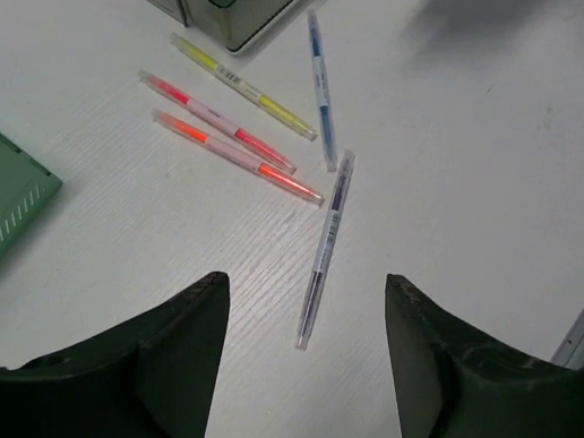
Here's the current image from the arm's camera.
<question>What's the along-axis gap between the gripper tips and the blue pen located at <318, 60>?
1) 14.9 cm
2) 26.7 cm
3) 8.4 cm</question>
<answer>2</answer>
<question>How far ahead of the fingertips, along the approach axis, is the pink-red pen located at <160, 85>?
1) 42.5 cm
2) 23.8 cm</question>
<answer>2</answer>
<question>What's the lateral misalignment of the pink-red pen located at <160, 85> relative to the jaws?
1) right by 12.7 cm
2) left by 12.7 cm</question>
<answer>2</answer>
